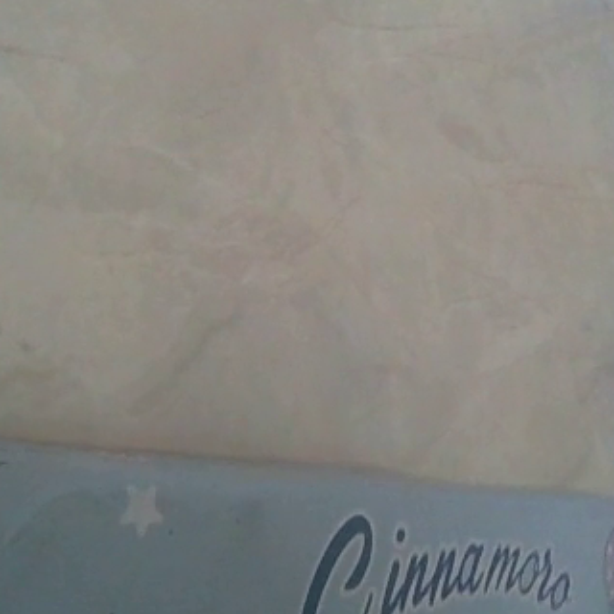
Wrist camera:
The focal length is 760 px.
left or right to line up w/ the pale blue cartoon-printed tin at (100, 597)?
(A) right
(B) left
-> (B)
